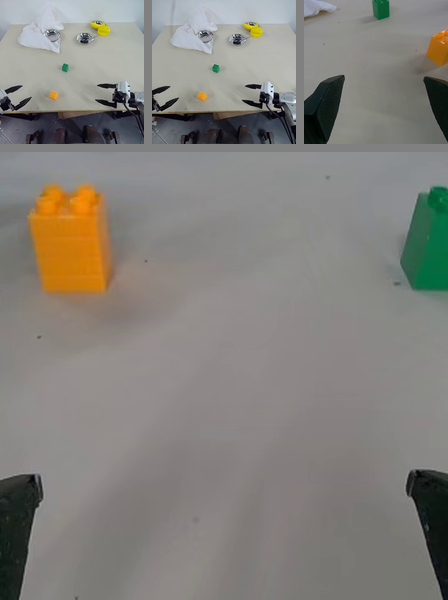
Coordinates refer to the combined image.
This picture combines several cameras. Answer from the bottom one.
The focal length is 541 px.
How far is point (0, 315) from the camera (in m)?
0.254
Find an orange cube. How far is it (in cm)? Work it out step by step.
Pixel: (71, 241)
Opposite edges: (31, 238), (108, 238)
Apparent size = 108 - 31 = 77 px
Physical size: about 3.5 cm
Depth = focal length * physical size / apparent size = 541 * 3.5 / 77 = 24.6 cm
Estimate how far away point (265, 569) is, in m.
0.155
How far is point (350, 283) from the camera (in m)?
0.274
